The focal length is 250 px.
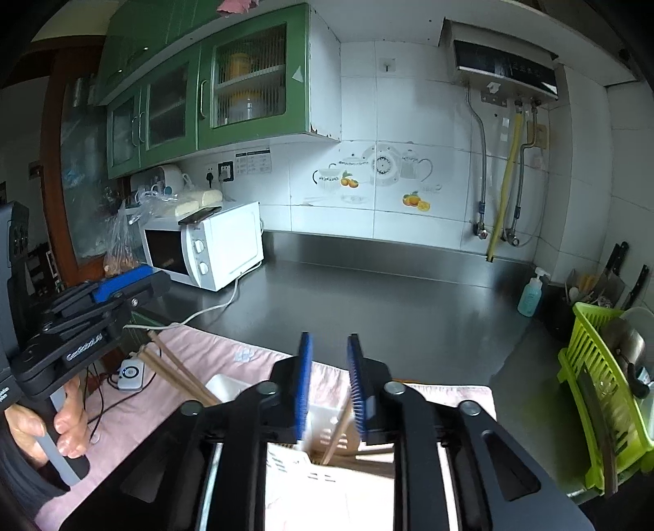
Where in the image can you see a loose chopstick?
(339, 433)

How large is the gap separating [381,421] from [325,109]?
0.750m

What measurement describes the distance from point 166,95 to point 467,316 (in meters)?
1.277

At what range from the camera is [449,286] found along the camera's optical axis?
2.737 ft

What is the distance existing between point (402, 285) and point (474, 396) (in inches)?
19.67

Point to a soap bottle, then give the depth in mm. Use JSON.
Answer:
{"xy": [531, 292], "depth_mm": 611}

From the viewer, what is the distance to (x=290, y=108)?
0.506m

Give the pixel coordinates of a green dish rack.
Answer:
(601, 387)

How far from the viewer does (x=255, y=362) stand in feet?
1.636

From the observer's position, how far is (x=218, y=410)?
0.068m

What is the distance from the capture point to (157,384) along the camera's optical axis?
407 millimetres

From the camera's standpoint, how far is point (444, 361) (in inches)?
20.04

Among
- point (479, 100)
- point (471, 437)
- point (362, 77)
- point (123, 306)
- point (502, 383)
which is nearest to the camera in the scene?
point (471, 437)

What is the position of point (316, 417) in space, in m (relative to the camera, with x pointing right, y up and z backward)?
(-0.011, -0.163, -0.262)

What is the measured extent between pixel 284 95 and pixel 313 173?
0.363 metres

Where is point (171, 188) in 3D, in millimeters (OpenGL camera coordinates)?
(-694, 402, -926)

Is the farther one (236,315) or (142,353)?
(236,315)

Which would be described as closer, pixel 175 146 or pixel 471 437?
pixel 471 437

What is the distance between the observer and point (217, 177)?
3.284ft

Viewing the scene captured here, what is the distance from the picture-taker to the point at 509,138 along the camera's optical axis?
586 millimetres
